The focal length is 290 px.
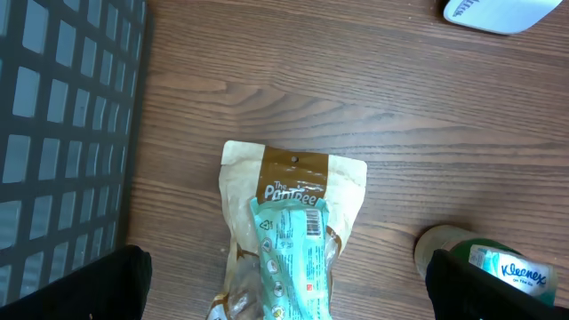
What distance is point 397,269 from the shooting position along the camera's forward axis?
312 millimetres

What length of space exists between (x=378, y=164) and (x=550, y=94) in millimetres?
202

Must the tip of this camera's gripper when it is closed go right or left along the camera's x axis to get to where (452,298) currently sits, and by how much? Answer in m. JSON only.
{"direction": "right", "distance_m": 0.049}

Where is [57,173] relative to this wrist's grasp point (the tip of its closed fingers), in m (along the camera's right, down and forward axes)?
(-0.146, -0.025, 0.089)

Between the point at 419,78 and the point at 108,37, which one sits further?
the point at 419,78

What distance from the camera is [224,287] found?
308 millimetres

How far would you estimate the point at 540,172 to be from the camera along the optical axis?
30.9cm

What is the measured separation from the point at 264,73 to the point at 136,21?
13.0 cm

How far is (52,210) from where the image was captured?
0.183 metres

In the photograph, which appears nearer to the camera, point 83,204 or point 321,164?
point 83,204

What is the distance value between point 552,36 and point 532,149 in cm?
12.5

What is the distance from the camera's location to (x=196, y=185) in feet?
1.039

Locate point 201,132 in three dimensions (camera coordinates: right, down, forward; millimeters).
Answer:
(-92, -32, 318)

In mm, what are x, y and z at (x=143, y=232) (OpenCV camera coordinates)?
(-157, 79, 317)

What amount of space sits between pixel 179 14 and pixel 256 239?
25.9cm

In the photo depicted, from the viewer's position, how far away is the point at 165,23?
0.321 m

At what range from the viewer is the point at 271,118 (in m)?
0.316

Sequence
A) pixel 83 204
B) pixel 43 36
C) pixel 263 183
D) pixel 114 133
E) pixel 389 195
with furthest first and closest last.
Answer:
pixel 389 195
pixel 263 183
pixel 114 133
pixel 83 204
pixel 43 36

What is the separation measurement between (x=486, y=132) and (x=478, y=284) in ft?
0.987

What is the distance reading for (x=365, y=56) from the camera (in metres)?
0.315

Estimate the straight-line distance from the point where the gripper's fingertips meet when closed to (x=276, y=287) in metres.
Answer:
0.164

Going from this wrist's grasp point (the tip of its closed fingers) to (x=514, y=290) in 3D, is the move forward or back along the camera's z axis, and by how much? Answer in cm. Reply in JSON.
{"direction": "back", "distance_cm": 2.9}

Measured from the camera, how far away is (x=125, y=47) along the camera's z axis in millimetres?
247

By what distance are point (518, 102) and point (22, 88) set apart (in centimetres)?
42.4

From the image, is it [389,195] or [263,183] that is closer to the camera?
[263,183]

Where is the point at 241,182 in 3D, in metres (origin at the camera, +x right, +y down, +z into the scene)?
(-0.044, 0.022, 0.291)

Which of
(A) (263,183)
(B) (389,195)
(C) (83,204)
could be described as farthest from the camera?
(B) (389,195)
